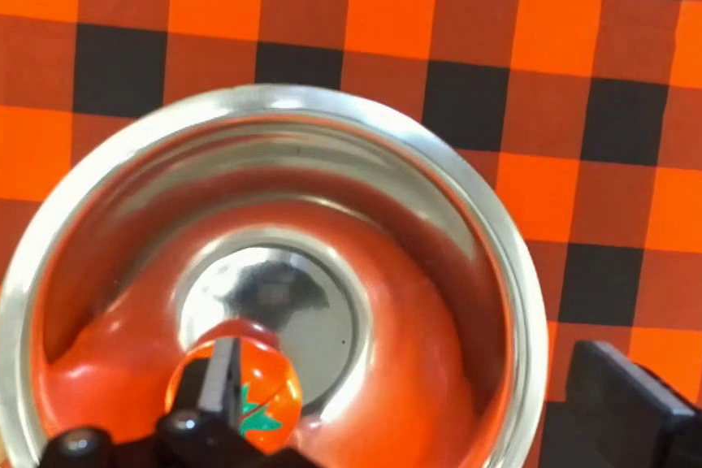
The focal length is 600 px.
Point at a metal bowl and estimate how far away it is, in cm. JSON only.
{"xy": [276, 208], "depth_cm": 25.9}
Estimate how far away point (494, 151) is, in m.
0.288
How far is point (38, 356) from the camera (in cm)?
20.8
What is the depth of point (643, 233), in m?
0.298
